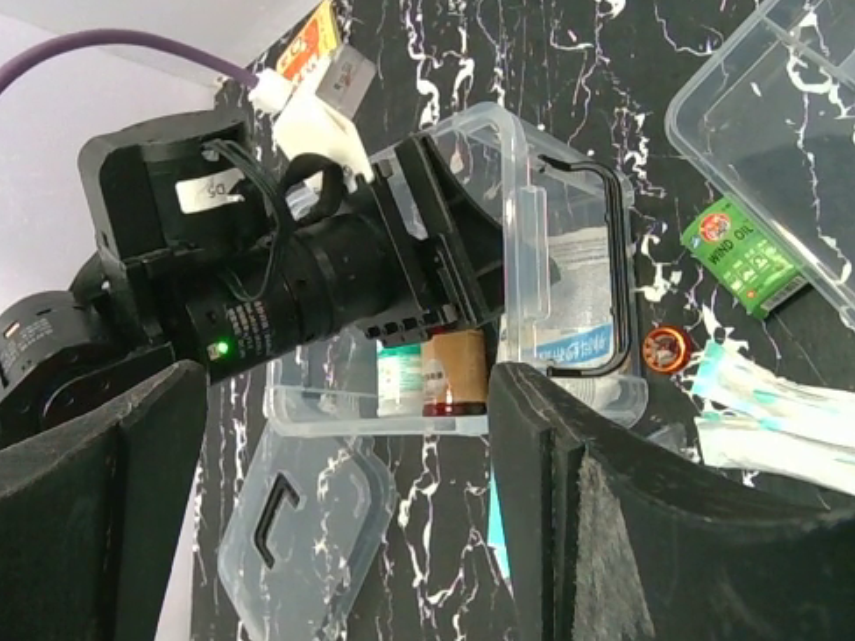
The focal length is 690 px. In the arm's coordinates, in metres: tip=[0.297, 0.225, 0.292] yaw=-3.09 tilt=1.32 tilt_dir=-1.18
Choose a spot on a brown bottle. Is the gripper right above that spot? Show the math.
Brown bottle: pixel (454, 359)
Where the gripper would land: (820, 430)
Gap right in the image ~ -0.195 m
Gap up in the image ~ 0.057 m
Image right, in the arm's axes = (cos(yaw), sin(yaw)) = (cos(-3.09), sin(-3.09)) = (-0.999, -0.052)
Image up, in the arm's axes = (-sin(yaw), cos(yaw)) = (0.052, -0.999)
Move = gap right * image right + gap up * image up = -0.195 * (-0.999, -0.052) + 0.057 * (0.052, -0.999) = (0.198, -0.047) m
New position = tip + move = (0.297, 0.225) + (0.198, -0.047) = (0.495, 0.178) m
Length of the move = sqrt(0.198**2 + (-0.047)**2) = 0.204 m
Lined up (within 0.02 m)? 0.204 >= 0.02, so no
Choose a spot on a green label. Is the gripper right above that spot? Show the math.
Green label: pixel (726, 239)
Where the gripper would land: (820, 430)
Gap right in the image ~ -0.022 m
Gap up in the image ~ 0.095 m
Image right, in the arm's axes = (cos(yaw), sin(yaw)) = (cos(-3.09), sin(-3.09)) = (-0.999, -0.052)
Image up, in the arm's axes = (-sin(yaw), cos(yaw)) = (0.052, -0.999)
Move = gap right * image right + gap up * image up = -0.022 * (-0.999, -0.052) + 0.095 * (0.052, -0.999) = (0.027, -0.094) m
New position = tip + move = (0.297, 0.225) + (0.027, -0.094) = (0.324, 0.131) m
Length of the move = sqrt(0.027**2 + (-0.094)**2) = 0.098 m
Lined up (within 0.02 m)? 0.098 >= 0.02, so no
